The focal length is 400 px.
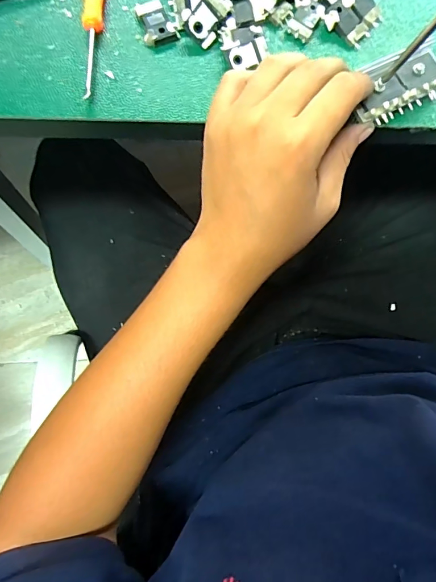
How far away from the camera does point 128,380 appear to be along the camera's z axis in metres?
0.249

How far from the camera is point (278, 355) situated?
0.401m

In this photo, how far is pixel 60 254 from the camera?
0.479m

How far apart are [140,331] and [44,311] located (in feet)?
2.859

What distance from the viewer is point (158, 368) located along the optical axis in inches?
9.67

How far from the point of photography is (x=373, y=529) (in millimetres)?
211

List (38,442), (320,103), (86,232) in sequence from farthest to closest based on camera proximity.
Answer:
(86,232) → (38,442) → (320,103)

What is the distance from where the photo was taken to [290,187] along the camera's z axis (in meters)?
0.213

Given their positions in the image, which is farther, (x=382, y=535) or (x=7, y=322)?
(x=7, y=322)

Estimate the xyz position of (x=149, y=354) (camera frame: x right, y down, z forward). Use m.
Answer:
(-0.043, 0.040, 0.246)

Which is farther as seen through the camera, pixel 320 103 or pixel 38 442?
pixel 38 442

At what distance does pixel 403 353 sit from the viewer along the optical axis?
40.8 centimetres

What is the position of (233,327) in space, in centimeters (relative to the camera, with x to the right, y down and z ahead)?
(1.7, 3.9, 41.2)

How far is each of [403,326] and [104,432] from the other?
327mm

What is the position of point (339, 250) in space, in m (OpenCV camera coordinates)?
(0.154, -0.051, 0.505)

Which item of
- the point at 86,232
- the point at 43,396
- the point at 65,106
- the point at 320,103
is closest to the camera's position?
the point at 320,103

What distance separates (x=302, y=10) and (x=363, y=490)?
1.025ft

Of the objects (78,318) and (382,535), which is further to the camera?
(78,318)

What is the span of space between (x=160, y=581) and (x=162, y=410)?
0.103m

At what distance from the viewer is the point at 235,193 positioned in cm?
22.6

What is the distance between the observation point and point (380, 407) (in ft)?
0.987

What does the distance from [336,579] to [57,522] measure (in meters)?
0.173

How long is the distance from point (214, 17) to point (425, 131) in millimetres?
153
